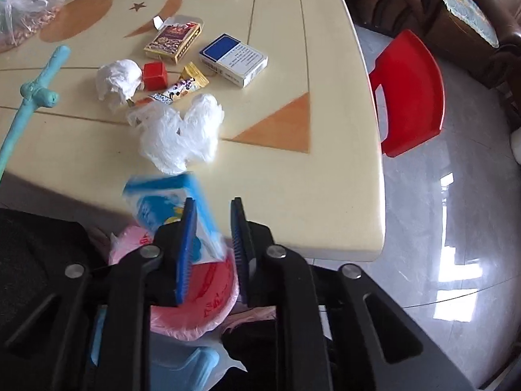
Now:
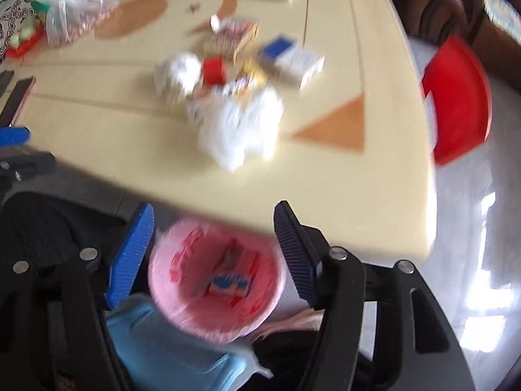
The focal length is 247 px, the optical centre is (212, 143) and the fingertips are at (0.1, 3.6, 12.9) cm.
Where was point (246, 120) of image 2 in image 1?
[186, 127]
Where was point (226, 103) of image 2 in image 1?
[165, 110]
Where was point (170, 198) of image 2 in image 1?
[115, 207]
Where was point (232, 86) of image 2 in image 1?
[173, 90]
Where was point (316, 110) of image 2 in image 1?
[259, 111]
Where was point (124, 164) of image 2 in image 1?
[70, 174]
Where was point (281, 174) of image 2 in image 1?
[225, 178]
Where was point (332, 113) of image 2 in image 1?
[276, 114]
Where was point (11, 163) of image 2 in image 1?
out of view
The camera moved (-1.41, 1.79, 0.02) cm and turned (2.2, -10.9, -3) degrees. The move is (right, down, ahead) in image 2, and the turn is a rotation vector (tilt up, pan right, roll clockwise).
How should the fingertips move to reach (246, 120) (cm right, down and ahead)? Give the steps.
Match in image 1: (186, 127)
Lens distortion: small
With the camera's turn undone = (186, 127) rotated by (-2.2, 10.9, 3) degrees = (234, 136)
Shift in y = 136 - 120 = 16 px
Pixels from centre = 136 - 143 = -7 px
Depth = (focal length × move down - pixels from centre × move ahead) / shift = (247 × 1.79 - (-7) × 0.02) / 16 = (442.13 - (-0.14)) / 16 = 442.27 / 16 = 27.6 cm
Right of the camera = (x - centre x) × depth / focal length = (246 - 212) × 27.6 / 247 = 3.8 cm
Down from the camera = (y - centre y) × depth / focal length = (120 - 143) × 27.6 / 247 = -2.6 cm
Offset = (right, down, depth) - fingertips = (3.8, -2.6, 27.6) - (0.1, 3.6, 12.9) = (3.7, -6.2, 14.7) cm
Between the fingers? no
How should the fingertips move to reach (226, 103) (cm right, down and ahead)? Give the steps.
Match in image 1: (165, 110)
Lens distortion: small
With the camera's turn undone = (165, 110) rotated by (-2.2, 10.9, 3) degrees = (214, 119)
Shift in y = 119 - 103 = 16 px
Pixels from centre = 119 - 143 = -24 px
Depth = (focal length × move down - pixels from centre × move ahead) / shift = (247 × 1.79 - (-24) × 0.02) / 16 = (442.13 - (-0.48)) / 16 = 442.61 / 16 = 27.7 cm
Right of the camera = (x - centre x) × depth / focal length = (226 - 212) × 27.7 / 247 = 1.6 cm
Down from the camera = (y - centre y) × depth / focal length = (103 - 143) × 27.7 / 247 = -4.5 cm
Offset = (right, down, depth) - fingertips = (1.6, -4.5, 27.7) - (0.1, 3.6, 12.9) = (1.5, -8.1, 14.8) cm
Between the fingers? no
